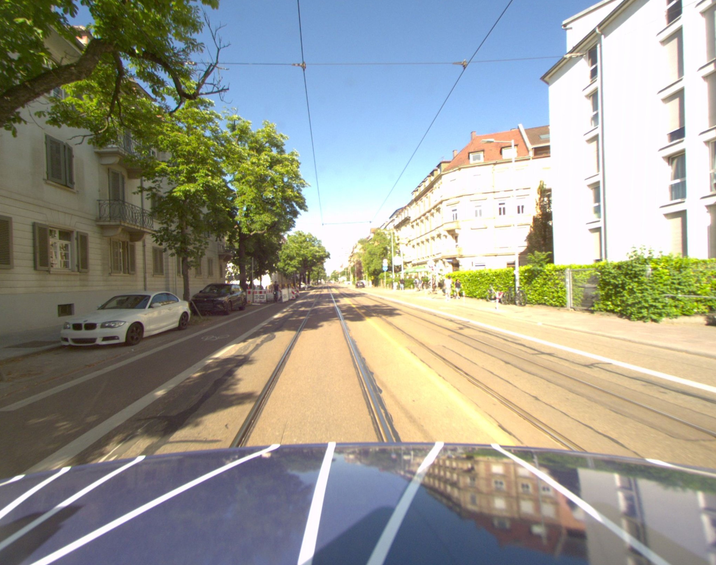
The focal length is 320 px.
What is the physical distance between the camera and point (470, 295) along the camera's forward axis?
23428 mm

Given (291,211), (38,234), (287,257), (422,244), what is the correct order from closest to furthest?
(38,234)
(291,211)
(287,257)
(422,244)

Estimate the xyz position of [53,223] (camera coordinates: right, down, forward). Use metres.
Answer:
(-11.37, -2.21, 10.95)

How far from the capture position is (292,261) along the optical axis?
150 ft

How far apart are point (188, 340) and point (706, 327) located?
1529cm

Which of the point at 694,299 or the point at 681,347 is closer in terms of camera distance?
the point at 681,347

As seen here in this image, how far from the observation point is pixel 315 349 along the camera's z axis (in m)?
7.60

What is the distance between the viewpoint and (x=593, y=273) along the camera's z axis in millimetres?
15183

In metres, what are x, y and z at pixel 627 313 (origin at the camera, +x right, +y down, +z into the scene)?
(8.99, 1.05, 11.48)

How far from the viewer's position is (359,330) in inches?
394

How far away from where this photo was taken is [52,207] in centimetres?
1097

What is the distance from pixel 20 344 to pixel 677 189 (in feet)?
85.9

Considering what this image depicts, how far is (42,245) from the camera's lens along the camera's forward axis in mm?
10384

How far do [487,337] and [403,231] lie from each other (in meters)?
60.2

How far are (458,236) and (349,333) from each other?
36.1 m

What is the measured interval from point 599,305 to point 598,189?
46.3ft

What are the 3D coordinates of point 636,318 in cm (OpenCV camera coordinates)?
(886, 115, 1098)

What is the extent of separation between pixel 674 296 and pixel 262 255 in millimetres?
24566

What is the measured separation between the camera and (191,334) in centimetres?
1055

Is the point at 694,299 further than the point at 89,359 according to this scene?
Yes

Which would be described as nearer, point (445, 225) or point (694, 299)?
point (694, 299)

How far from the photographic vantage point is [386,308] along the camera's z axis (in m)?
17.0

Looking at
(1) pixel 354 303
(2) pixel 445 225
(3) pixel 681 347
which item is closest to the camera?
(3) pixel 681 347
